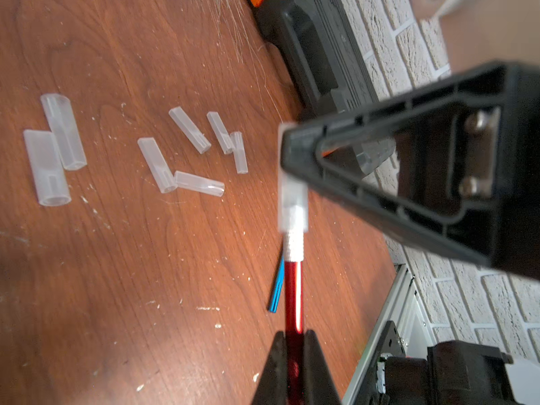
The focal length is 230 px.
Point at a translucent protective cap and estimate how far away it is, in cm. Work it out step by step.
Pixel: (53, 193)
Opposite edges: (38, 130), (56, 206)
Span in the image = √((56 − 38)² + (206 − 130)²) = 78 px
True span ≈ 4.1 cm
Distance = focal length × true span / span in the image = 230 × 4.1 / 78 = 12.1 cm
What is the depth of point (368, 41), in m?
0.533
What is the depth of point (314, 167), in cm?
8.7
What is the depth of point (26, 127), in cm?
13.3
